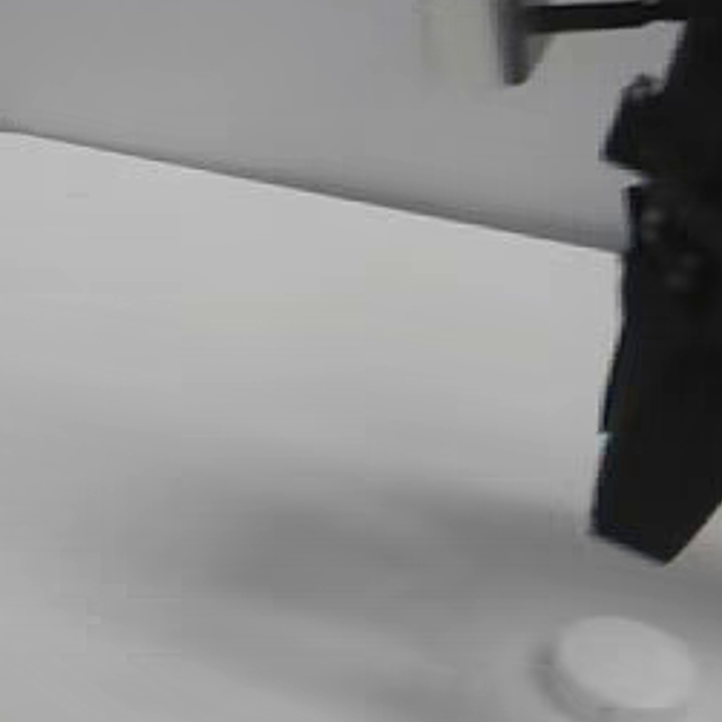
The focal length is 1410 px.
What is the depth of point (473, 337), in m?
0.588
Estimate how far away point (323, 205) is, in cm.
68.5
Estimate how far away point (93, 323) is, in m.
0.560
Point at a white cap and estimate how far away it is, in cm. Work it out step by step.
Position in the image: (617, 674)
Endpoints: (556, 644), (682, 707)
Size in the image = sqrt((682 - 556)^2 + (707 - 644)^2) = 141 px
Real size: about 3.9 cm
Depth = focal length * real size / size in the image = 1410 * 3.9 / 141 = 39.0 cm
